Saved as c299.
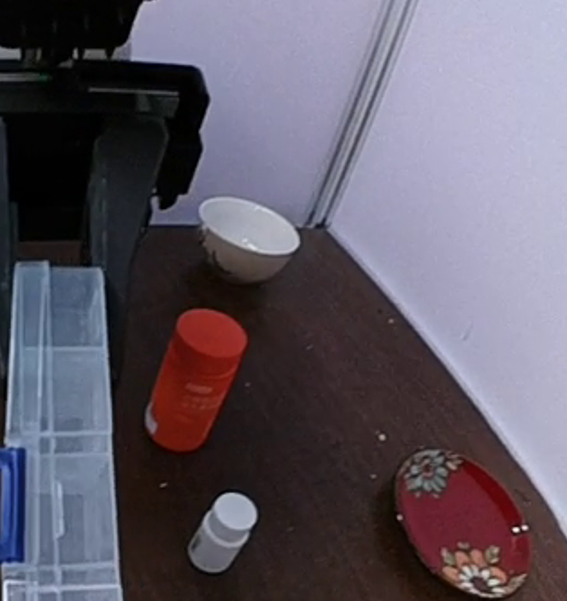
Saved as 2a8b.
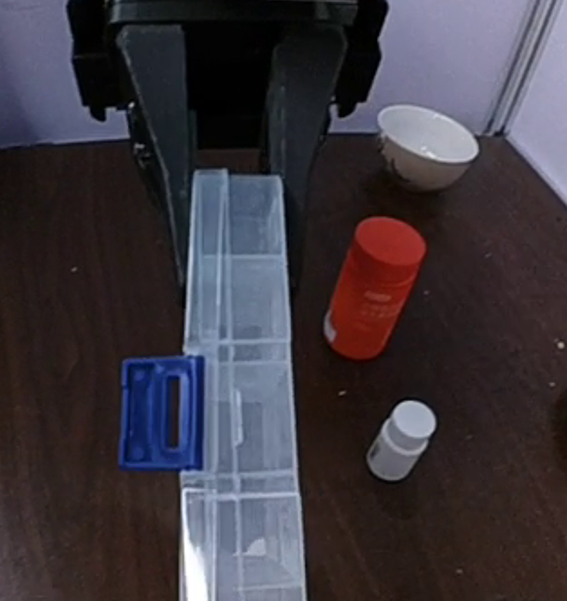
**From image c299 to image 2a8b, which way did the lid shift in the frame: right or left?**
Right.

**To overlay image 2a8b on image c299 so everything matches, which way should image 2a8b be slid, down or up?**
Down.

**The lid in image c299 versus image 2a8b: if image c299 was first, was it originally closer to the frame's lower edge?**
Yes.

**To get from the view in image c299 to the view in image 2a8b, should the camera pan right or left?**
Left.

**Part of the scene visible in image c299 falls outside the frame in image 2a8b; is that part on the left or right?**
Right.

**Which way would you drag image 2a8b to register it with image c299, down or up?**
Down.

